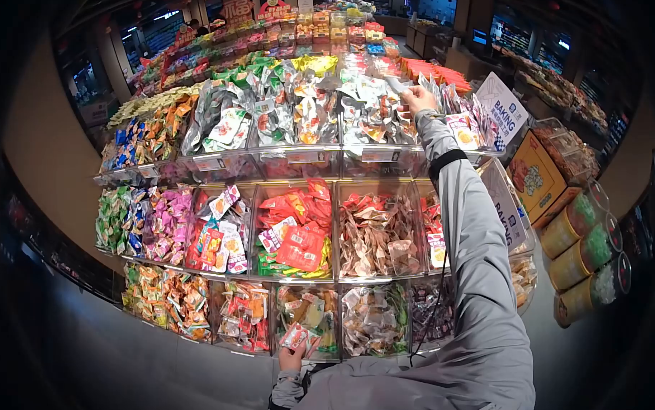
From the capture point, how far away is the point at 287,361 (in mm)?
429

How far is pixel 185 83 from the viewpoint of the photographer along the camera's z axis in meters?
2.555

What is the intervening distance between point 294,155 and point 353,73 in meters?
0.343

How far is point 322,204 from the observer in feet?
2.137

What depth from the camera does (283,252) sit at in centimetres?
61.1

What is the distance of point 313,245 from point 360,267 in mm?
154

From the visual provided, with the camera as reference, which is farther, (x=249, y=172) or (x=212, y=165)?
(x=249, y=172)

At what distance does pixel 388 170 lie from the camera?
0.727 metres

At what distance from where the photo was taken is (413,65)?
0.667 metres

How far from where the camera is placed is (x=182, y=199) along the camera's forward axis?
0.649m

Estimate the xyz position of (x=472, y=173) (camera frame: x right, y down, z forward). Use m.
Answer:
(0.216, -0.046, 0.276)

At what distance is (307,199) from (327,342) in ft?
1.834

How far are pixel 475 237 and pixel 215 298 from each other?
87.1cm

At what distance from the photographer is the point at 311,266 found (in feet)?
2.057

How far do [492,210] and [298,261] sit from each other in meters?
0.506

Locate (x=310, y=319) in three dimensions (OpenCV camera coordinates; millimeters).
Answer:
(-64, 433, 754)

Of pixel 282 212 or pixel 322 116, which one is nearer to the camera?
pixel 322 116

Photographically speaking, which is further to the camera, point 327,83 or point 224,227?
point 224,227

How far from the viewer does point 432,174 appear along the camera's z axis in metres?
0.348

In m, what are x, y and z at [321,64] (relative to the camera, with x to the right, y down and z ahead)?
(-0.024, -0.481, 0.644)

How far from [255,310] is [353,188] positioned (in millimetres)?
565
